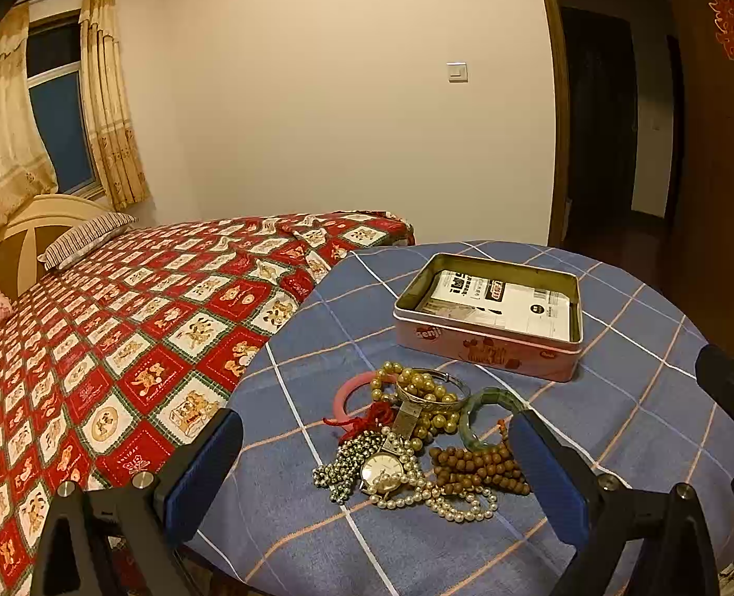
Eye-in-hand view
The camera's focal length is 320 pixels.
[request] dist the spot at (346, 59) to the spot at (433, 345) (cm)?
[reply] 157.3 centimetres
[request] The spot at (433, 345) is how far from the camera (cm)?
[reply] 32.5 centimetres
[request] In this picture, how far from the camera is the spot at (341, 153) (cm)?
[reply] 156.7 centimetres
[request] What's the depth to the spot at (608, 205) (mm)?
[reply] 2307 millimetres
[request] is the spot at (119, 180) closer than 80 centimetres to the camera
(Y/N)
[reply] N
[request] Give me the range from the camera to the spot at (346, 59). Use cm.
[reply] 127.2 centimetres
